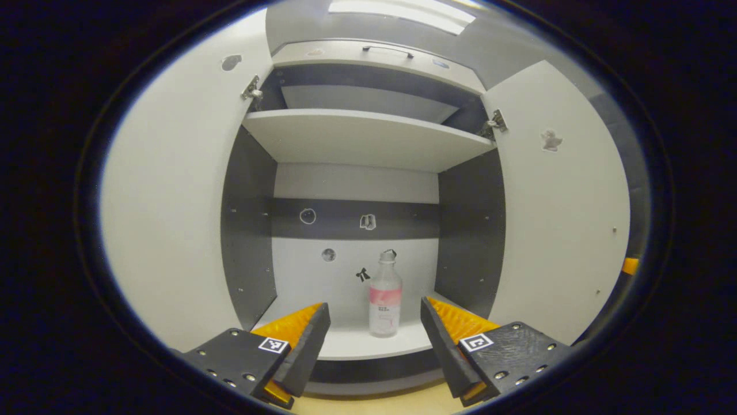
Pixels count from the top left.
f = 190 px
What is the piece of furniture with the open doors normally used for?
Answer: Storing items
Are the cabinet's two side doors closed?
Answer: No, both of the side doors are open.
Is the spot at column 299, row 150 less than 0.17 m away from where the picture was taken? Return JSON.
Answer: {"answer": false}
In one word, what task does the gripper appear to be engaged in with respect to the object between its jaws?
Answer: Grasping
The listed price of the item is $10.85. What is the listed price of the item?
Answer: $10.85
